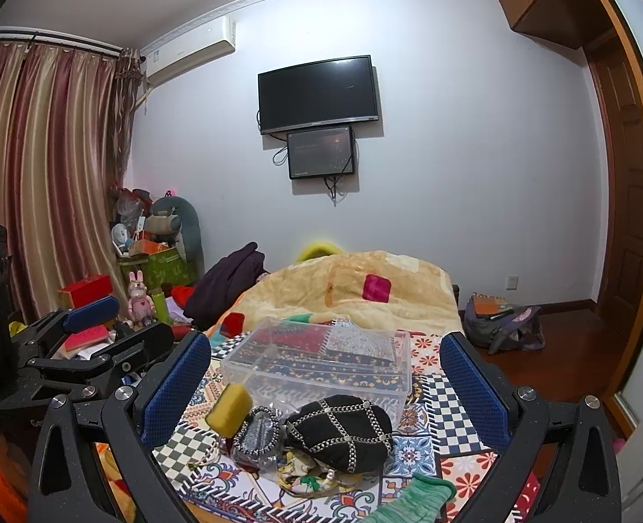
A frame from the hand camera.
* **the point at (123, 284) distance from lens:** 61.2 in
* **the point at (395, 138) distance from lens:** 56.5 in
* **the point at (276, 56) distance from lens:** 56.4 in
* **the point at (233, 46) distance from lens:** 56.3 in
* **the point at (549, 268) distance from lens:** 54.5 in
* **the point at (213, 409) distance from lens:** 10.5 in
